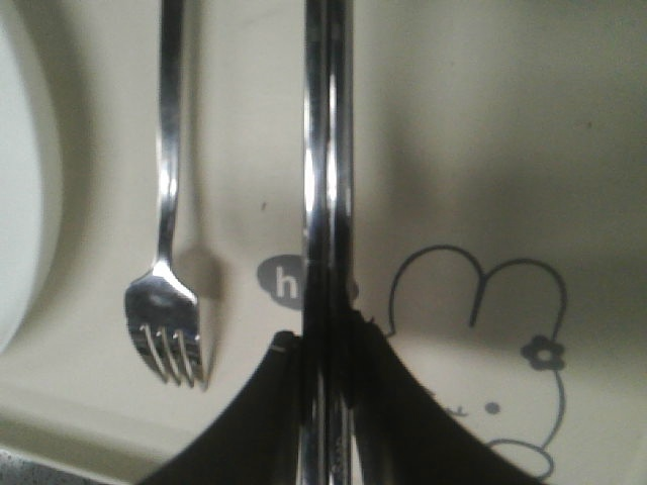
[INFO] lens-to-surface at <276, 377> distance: 89 millimeters
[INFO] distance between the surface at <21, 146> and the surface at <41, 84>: 20 millimeters
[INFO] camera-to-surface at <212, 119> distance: 146 millimeters
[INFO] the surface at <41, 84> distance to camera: 151 millimeters
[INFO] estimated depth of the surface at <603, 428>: 148 millimeters
